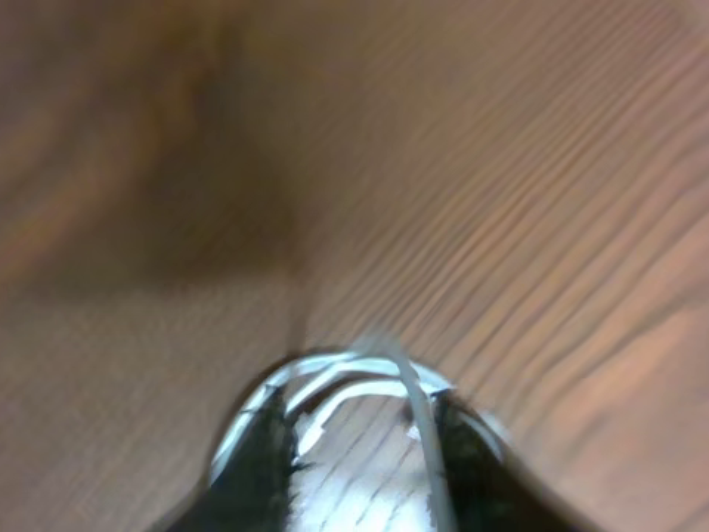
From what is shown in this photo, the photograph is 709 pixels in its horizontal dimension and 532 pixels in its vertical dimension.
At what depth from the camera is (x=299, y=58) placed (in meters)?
0.149

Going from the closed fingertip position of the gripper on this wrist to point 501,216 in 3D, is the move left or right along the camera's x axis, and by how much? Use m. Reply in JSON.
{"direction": "right", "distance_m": 0.051}

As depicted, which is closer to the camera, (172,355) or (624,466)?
(172,355)

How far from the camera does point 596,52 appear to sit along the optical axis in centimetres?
16.9

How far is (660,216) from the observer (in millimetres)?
175

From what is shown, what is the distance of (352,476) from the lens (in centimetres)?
15.4

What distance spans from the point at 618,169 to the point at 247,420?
0.502 ft

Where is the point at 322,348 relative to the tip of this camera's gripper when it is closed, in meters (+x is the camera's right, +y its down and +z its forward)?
(-0.009, -0.009, 0.057)

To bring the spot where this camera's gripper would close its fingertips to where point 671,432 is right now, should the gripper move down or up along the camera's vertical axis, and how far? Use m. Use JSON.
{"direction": "down", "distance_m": 0.027}

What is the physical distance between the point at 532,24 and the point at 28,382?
0.196 metres

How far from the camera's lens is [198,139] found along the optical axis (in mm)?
143

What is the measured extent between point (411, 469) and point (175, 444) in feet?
0.247

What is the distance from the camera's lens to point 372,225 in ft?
0.506

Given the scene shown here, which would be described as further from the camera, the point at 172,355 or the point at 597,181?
the point at 597,181

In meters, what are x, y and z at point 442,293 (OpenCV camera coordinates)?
(0.029, 0.009, 0.159)

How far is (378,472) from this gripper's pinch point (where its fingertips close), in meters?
0.070

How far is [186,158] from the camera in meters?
0.143

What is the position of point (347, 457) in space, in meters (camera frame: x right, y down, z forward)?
(-0.002, 0.061, 0.154)

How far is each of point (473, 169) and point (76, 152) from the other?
123 mm

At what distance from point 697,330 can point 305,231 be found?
0.493 ft

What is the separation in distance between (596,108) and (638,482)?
13.6 centimetres

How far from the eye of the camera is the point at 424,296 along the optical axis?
0.158 meters

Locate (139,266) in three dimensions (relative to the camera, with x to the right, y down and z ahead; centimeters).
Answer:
(-6.4, 0.0, 14.1)

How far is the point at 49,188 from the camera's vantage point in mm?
136

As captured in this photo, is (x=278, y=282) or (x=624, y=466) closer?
(x=278, y=282)
